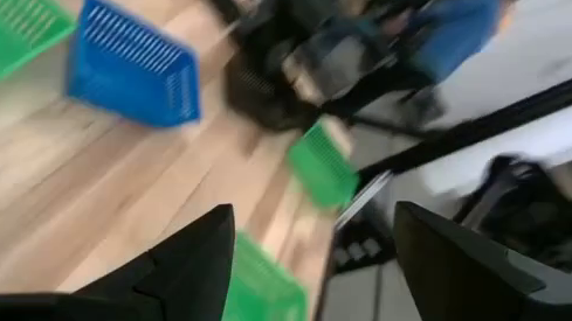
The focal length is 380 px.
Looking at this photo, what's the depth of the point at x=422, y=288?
0.090 m.
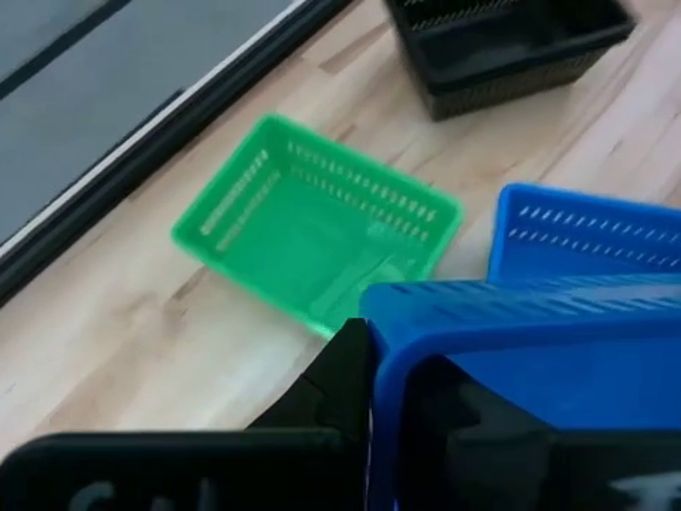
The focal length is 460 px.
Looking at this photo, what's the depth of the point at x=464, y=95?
0.352 m.
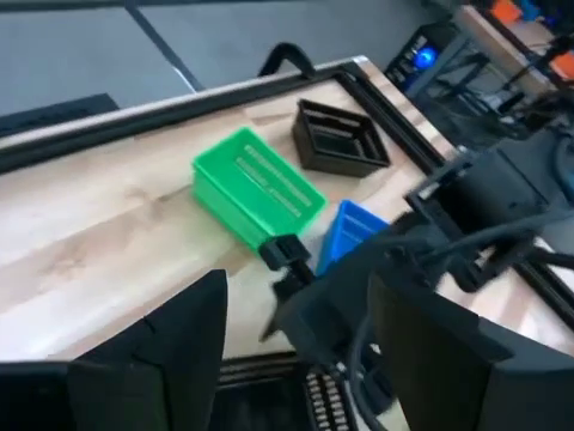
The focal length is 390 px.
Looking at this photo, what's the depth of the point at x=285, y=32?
2.703 m.
